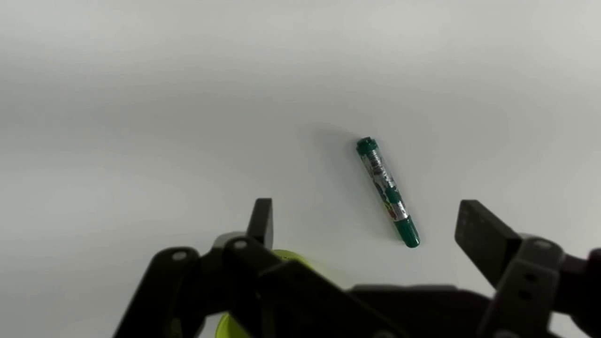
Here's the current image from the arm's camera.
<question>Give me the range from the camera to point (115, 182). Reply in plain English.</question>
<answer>Around 13.9 inches.</answer>
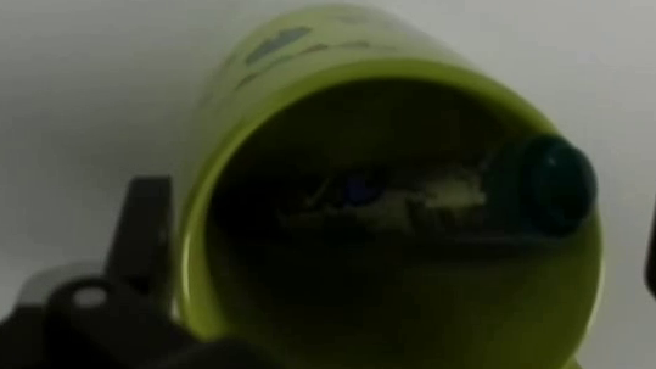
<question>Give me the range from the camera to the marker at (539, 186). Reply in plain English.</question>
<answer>Around 6.5 inches.</answer>
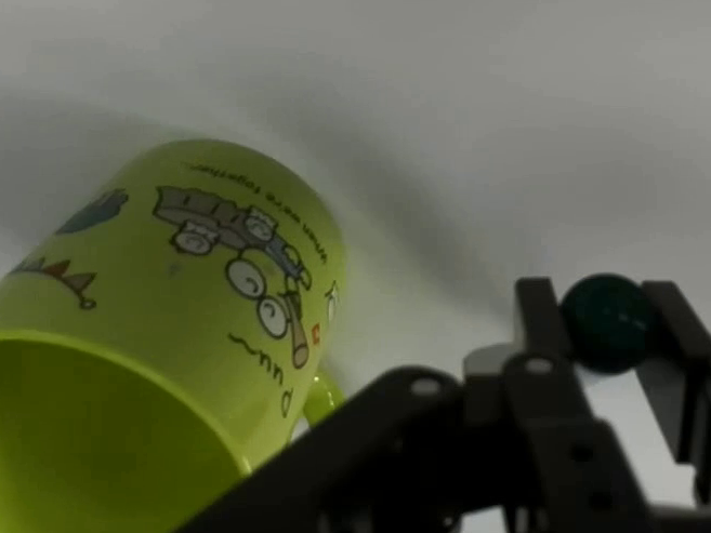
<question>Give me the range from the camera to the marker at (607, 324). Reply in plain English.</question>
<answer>Around 6.0 inches.</answer>
